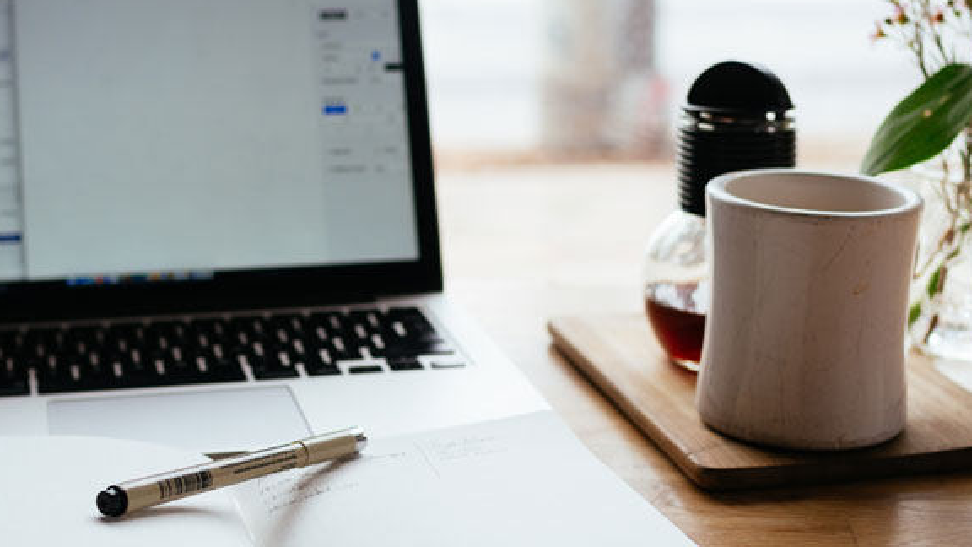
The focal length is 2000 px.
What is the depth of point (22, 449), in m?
0.773
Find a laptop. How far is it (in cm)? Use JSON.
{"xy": [124, 189], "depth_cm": 100.2}
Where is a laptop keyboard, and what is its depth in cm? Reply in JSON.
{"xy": [144, 353], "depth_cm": 93.7}
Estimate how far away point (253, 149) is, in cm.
101.6
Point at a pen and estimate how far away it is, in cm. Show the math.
Location: (228, 471)
Edge pixels: (97, 502), (363, 438)
Size in the image = sqrt((363 - 97)^2 + (502 - 438)^2) = 274 px
Actual size ≈ 10.5 cm
Depth = focal length * actual size / size in the image = 2000 * 10.5 / 274 = 76.6 cm
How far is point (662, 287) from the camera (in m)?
0.940
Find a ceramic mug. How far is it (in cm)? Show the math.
Location: (807, 308)
Edge pixels: (800, 446), (814, 173)
Size in the image = sqrt((814 - 800)^2 + (446 - 173)^2) = 273 px
Actual size ≈ 11.3 cm
Depth = focal length * actual size / size in the image = 2000 * 11.3 / 273 = 82.8 cm
